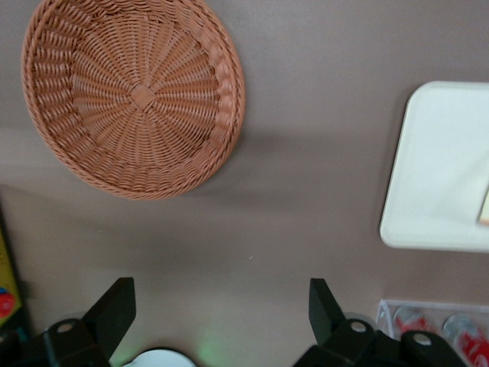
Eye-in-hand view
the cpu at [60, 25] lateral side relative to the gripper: not in the image
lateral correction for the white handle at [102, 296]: not in frame
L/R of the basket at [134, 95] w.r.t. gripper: left
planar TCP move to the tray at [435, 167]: right by 311 mm, then up by 33 mm
